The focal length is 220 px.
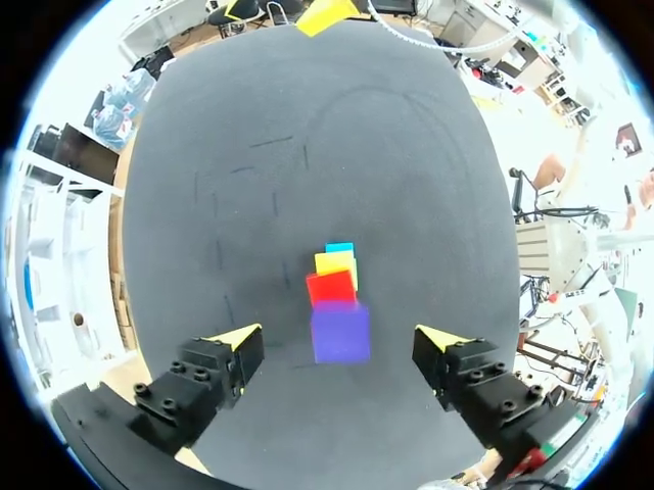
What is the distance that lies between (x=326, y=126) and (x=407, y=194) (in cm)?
14.7

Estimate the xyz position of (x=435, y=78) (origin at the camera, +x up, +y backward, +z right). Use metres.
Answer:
(0.336, -0.287, 0.194)

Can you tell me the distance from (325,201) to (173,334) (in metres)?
0.30

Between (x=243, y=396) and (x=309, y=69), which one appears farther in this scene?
(x=309, y=69)

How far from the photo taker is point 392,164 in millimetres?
269

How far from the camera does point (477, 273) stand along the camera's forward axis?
269 mm

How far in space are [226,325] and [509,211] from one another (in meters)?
0.47

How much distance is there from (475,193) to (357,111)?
0.719ft

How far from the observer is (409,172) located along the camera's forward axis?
270 millimetres

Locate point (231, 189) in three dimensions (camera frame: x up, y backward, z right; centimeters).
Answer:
(8.0, -25.3, -13.9)

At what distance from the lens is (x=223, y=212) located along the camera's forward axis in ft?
0.82

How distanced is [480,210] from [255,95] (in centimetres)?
40.0

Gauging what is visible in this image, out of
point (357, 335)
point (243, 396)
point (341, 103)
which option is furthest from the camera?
point (341, 103)

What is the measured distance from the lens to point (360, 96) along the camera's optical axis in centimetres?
27.3

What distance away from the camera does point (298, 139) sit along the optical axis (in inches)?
10.35

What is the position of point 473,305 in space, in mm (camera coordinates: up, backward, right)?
(-84, -266, 204)

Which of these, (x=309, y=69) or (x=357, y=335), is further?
(x=309, y=69)

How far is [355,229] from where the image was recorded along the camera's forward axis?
0.856ft

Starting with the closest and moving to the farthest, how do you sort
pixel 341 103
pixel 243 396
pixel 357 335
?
pixel 357 335, pixel 243 396, pixel 341 103

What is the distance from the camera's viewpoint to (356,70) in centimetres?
27.6

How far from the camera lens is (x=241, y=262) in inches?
9.83

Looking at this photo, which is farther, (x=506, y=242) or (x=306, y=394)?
(x=506, y=242)

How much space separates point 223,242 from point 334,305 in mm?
180
